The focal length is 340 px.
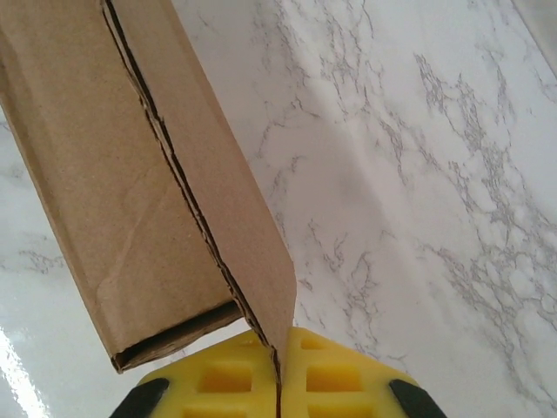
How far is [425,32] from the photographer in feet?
1.181

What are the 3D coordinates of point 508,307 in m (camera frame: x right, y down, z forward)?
(0.222, 0.093, 0.327)

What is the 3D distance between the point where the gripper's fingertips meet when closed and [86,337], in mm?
197

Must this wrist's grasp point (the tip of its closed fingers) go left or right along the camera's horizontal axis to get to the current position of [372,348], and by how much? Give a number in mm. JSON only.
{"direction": "right", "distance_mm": 78}

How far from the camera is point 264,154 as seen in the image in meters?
0.288

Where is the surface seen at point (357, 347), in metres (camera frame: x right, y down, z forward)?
(0.065, 0.111, 0.281)

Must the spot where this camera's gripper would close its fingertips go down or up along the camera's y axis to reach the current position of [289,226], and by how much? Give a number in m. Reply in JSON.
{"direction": "up", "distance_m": 0.024}

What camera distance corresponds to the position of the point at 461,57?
14.47 inches

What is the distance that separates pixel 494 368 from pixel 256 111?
317 millimetres

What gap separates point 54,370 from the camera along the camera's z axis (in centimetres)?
22.3

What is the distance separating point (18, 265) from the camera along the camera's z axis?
22.8cm

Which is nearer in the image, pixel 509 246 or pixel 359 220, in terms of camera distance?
pixel 359 220

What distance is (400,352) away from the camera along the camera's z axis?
0.290m

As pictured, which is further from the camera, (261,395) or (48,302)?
(48,302)

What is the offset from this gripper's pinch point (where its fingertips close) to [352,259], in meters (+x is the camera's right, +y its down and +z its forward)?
(0.063, 0.004, 0.200)

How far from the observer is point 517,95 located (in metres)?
0.380

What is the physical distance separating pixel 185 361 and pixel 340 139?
269mm

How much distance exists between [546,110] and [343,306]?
1.100ft

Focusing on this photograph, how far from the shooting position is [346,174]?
30.6 centimetres

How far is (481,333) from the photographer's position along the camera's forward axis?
1.032 ft

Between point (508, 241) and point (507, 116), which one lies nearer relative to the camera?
point (508, 241)

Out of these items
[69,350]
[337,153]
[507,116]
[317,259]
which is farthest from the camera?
[507,116]

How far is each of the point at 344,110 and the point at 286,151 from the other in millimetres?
72

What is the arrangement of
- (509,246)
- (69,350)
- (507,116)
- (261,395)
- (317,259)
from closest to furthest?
(261,395), (69,350), (317,259), (509,246), (507,116)

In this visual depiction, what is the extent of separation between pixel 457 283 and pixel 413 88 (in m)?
0.195

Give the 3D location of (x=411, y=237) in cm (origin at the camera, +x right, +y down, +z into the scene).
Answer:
(12.1, 2.3, 31.2)

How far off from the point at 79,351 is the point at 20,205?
0.353 feet
